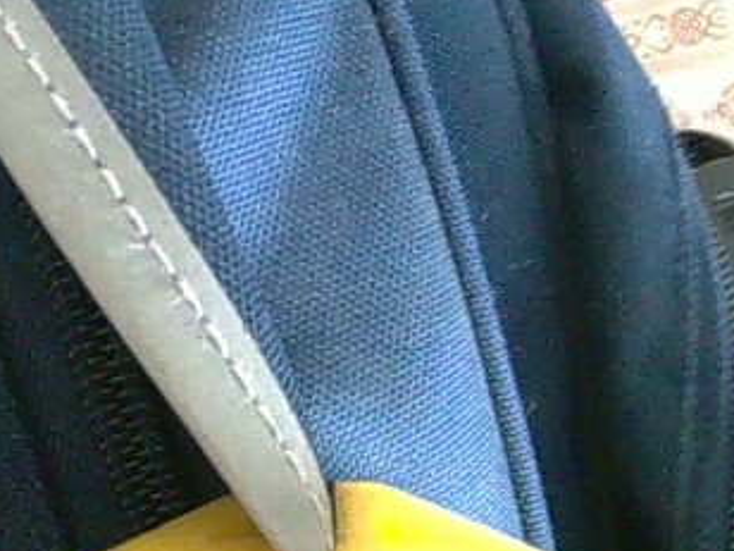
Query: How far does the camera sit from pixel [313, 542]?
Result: 0.073 meters.
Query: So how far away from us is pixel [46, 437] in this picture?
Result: 0.089 meters.
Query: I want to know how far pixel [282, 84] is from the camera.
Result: 0.094 meters.
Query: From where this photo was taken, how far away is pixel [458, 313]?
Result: 0.102 meters.
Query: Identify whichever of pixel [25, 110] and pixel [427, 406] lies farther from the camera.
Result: Pixel [427, 406].
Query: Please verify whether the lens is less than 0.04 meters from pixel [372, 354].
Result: No.
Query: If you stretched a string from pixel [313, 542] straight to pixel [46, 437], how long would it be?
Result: 0.031 meters.
